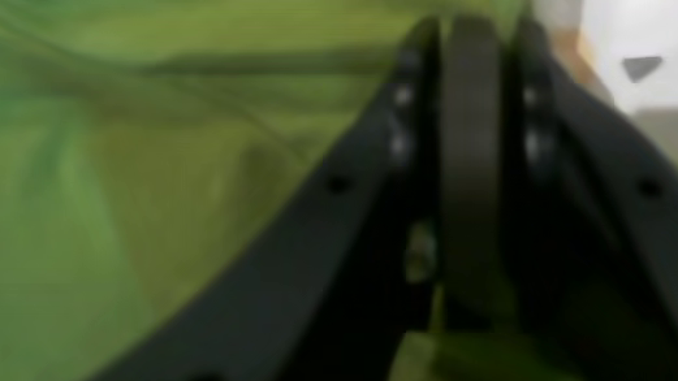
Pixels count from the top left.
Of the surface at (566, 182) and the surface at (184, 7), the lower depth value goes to the surface at (566, 182).
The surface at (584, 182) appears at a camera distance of 8.4 cm.
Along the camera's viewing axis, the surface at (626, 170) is 8.0 cm out.
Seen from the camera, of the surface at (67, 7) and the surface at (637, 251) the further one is the surface at (67, 7).
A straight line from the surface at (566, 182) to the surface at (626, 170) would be 0.8 cm long.
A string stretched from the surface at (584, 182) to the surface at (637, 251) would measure 1.6 cm.
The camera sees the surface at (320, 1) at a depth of 12.1 cm.
